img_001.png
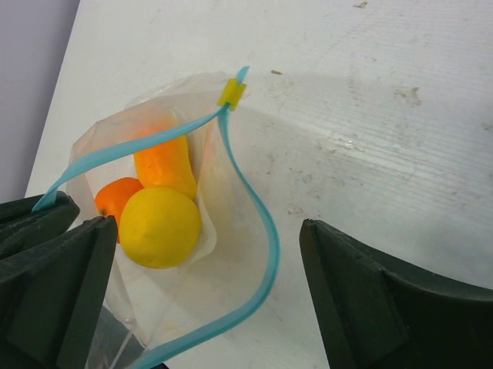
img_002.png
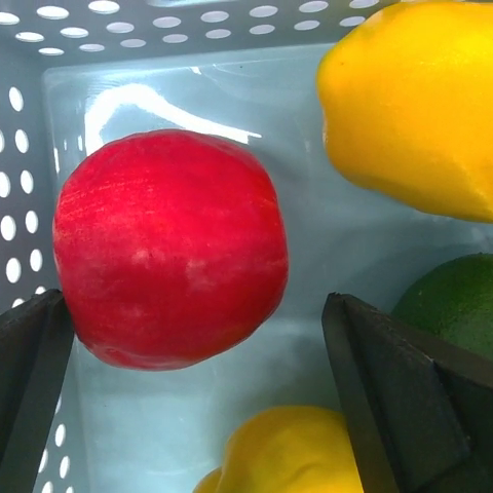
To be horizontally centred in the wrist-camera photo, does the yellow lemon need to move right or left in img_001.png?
right
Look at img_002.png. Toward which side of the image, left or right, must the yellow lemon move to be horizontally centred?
left
